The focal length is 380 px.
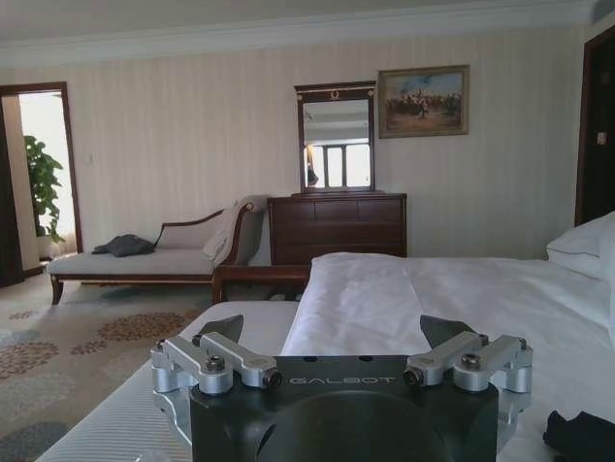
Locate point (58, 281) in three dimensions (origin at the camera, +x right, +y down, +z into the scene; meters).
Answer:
(-2.048, 0.420, 3.138)

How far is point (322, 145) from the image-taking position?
134.91 inches

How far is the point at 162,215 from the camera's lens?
368.4 cm

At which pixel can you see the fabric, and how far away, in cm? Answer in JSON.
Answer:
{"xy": [586, 440], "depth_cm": 39.8}

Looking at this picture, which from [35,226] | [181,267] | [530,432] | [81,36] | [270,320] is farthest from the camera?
[35,226]

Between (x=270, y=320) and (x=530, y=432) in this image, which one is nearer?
(x=530, y=432)

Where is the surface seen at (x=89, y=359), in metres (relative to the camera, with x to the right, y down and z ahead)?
(-1.201, 0.710, 2.097)

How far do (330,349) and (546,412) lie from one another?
367mm

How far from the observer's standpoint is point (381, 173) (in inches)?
134.78

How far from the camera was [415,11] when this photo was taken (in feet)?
10.621

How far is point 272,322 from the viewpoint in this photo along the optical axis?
55.12 inches

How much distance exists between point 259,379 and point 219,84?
371.6cm

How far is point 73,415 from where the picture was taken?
1568 mm

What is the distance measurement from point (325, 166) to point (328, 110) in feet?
1.606

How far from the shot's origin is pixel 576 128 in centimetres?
318.8

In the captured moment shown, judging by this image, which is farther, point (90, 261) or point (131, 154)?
point (131, 154)

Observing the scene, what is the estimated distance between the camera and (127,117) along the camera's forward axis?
11.879 ft

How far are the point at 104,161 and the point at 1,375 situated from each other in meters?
2.271
